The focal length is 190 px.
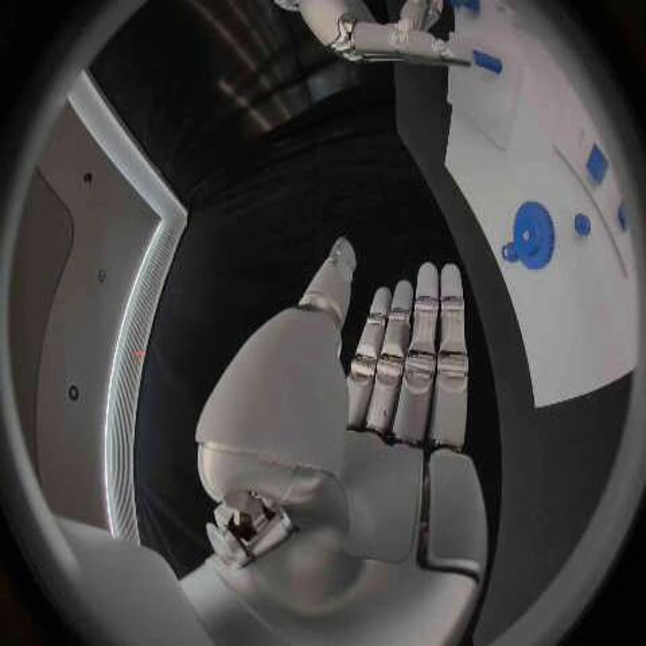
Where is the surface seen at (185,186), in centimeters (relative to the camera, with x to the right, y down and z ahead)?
(-125.4, -98.7, 118.0)

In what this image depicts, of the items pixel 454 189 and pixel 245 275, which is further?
pixel 245 275

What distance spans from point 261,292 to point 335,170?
664 mm

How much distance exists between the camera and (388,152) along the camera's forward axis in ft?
2.62

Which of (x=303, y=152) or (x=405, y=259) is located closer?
(x=405, y=259)

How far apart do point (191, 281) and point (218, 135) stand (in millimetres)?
859

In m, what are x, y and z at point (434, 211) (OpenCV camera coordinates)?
(0.458, -0.376, 0.633)

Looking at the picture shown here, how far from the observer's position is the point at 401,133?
40.6 cm

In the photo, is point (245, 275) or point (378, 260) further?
point (245, 275)

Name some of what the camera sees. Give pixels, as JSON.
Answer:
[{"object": "gear", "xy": [532, 236]}]

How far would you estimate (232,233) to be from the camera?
1.02 m

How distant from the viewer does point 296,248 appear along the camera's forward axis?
79.8 centimetres

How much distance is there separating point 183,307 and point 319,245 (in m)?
0.98

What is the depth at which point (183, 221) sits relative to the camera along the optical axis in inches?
53.13

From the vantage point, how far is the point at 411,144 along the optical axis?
37.2cm

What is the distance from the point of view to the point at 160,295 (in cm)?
122.6

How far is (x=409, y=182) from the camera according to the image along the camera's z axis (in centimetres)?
70.7

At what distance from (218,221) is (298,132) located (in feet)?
2.44
